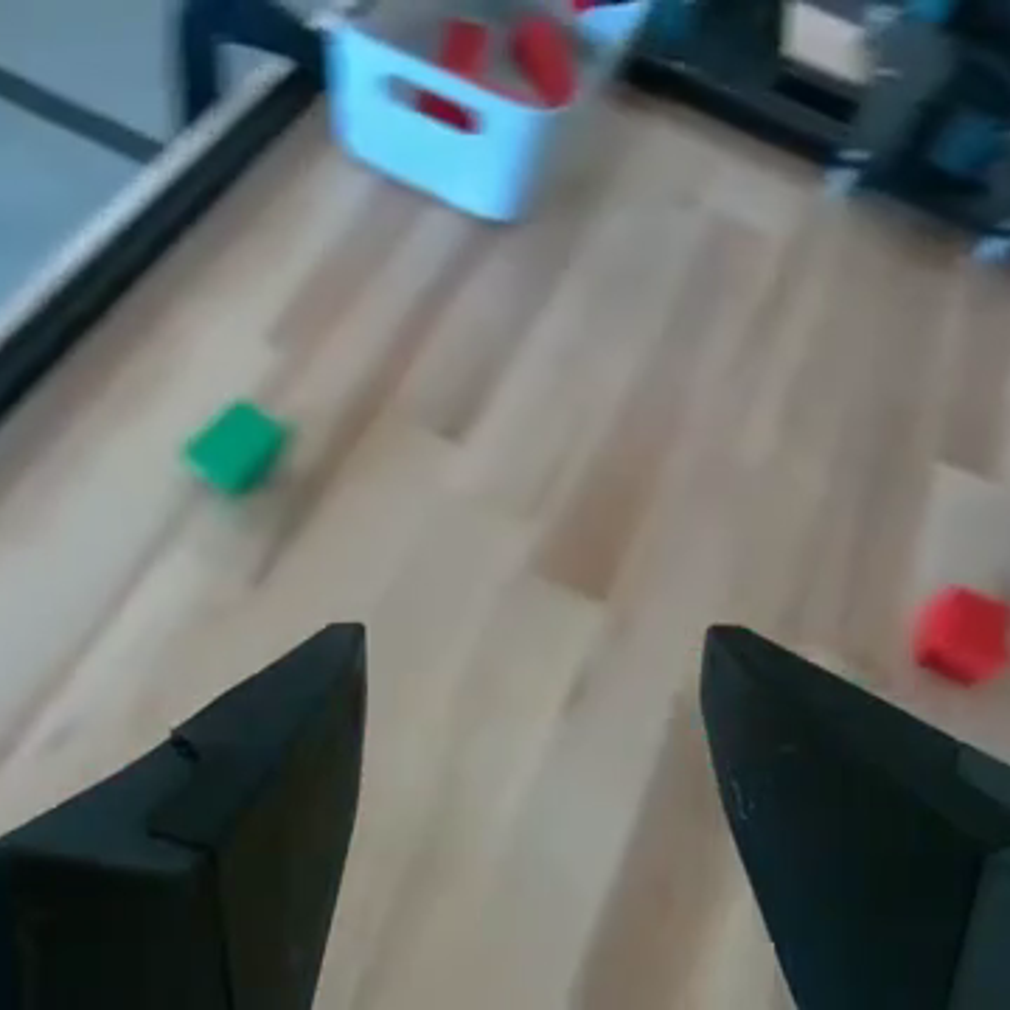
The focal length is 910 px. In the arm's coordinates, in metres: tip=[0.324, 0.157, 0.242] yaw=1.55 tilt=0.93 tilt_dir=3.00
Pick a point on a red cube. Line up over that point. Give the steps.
Red cube: pixel (963, 632)
Going straight down, the gripper lands at: (388, 954)
Gap right in the image ≈ 0.246 m
Gap up in the image ≈ 0.128 m
Image right, in the arm's axes = (cos(yaw), sin(yaw)) = (cos(1.55), sin(1.55)) = (0.021, 1.000)
Image up, in the arm's axes = (-sin(yaw), cos(yaw)) = (-1.000, 0.021)
Move = gap right * image right + gap up * image up = 0.246 * (0.021, 1.000) + 0.128 * (-1.000, 0.021) = (-0.123, 0.249) m
Goal = tip + move = (0.324, 0.157) + (-0.123, 0.249) = (0.201, 0.406) m
Distance to move = sqrt((-0.123)^2 + 0.249^2) = 0.278 m
Lined up to begin with (within 0.02 m)? 0.278 >= 0.02, so no
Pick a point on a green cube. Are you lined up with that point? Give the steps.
Green cube: pixel (231, 444)
Going straight down, the gripper lands at: (388, 954)
Gap right in the image ≈ -0.078 m
Gap up in the image ≈ 0.197 m
Image right, in the arm's axes = (cos(yaw), sin(yaw)) = (cos(1.55), sin(1.55)) = (0.021, 1.000)
Image up, in the arm's axes = (-sin(yaw), cos(yaw)) = (-1.000, 0.021)
Move = gap right * image right + gap up * image up = -0.078 * (0.021, 1.000) + 0.197 * (-1.000, 0.021) = (-0.199, -0.074) m
Goal = tip + move = (0.324, 0.157) + (-0.199, -0.074) = (0.125, 0.083) m
Distance to move = sqrt((-0.199)^2 + (-0.074)^2) = 0.212 m
Lined up (within 0.02 m)? 0.212 >= 0.02, so no
